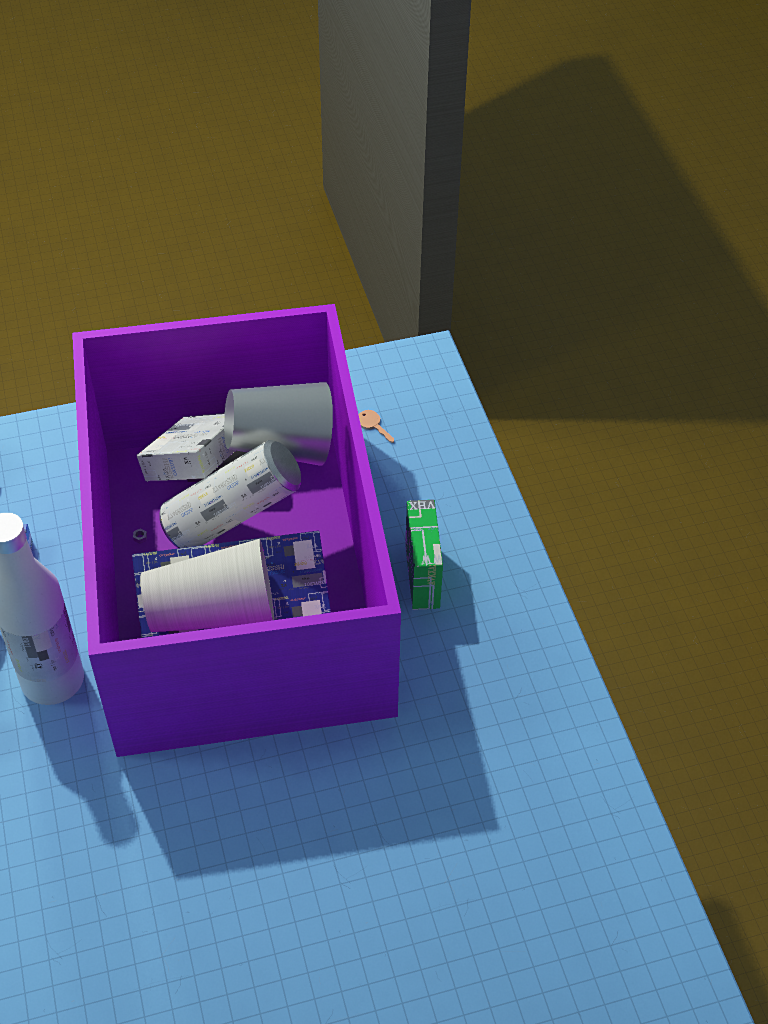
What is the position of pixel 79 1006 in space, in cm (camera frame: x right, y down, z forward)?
(-24.7, 40.1, 116.8)

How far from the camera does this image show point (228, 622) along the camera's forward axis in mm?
1275

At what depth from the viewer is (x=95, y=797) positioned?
1286 millimetres

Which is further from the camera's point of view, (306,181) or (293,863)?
(306,181)

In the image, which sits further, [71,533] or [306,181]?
[306,181]

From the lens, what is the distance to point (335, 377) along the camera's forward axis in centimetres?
142.8

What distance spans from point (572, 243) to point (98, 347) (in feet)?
6.124

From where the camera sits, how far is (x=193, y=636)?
1191 millimetres

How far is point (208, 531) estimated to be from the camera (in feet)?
4.380

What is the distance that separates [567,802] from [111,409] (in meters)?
0.612

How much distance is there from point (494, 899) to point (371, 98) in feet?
5.650

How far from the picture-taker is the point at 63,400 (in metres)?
2.802

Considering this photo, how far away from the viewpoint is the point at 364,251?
2.914m

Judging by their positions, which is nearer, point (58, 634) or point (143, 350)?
point (58, 634)

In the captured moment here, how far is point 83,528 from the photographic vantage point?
126.0 centimetres

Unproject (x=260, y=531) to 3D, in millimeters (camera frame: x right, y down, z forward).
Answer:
(-126, 20, 1471)

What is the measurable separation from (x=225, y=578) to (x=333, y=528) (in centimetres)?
23.5
